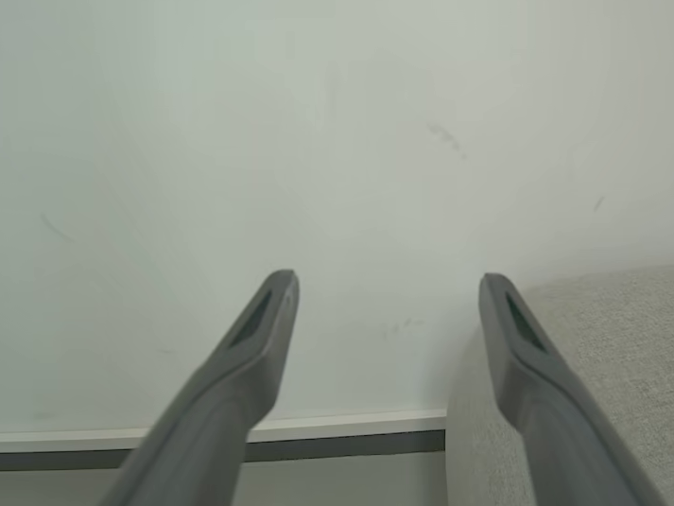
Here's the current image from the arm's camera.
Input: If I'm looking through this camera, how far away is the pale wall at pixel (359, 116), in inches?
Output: approximately 17.7 inches
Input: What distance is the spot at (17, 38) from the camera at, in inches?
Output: approximately 17.8 inches
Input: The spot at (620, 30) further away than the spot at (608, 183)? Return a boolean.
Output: false
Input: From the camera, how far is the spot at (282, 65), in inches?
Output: approximately 17.2 inches
